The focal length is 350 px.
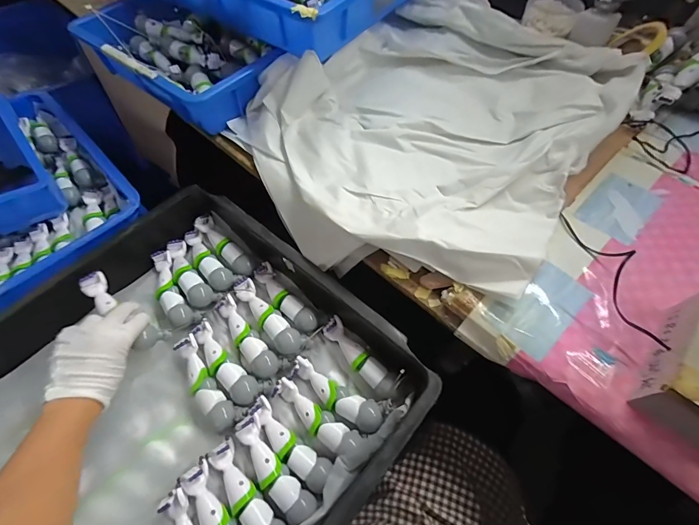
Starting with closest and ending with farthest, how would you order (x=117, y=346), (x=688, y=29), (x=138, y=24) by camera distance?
(x=117, y=346)
(x=688, y=29)
(x=138, y=24)

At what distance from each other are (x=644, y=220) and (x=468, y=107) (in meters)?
0.30

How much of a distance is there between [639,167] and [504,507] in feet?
1.60

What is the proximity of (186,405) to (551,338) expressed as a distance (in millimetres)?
458

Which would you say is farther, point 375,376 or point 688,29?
point 688,29

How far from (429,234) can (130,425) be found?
17.87 inches

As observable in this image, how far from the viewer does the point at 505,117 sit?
1.778 feet

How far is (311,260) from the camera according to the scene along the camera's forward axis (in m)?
0.49

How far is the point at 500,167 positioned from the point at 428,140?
0.11 m

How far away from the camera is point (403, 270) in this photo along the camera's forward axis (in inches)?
16.87

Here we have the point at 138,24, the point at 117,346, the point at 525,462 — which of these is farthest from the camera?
the point at 525,462

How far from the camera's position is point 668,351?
12.53 inches

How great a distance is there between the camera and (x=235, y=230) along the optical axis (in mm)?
562

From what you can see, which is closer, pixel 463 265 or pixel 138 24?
pixel 463 265

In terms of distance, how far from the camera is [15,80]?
108.4 cm

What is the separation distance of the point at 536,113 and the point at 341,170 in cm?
30.0

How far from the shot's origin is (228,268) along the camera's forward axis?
56.3cm

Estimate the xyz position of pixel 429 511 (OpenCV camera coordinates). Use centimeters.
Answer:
(10.1, 31.5, 44.0)

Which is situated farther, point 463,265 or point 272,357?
point 272,357

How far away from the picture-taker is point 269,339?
498mm

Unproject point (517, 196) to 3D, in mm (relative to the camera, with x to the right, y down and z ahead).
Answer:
(214, -84, 441)

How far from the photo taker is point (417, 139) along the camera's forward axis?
0.51 metres

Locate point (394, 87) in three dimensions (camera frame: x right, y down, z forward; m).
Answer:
(0.079, -0.308, 0.604)
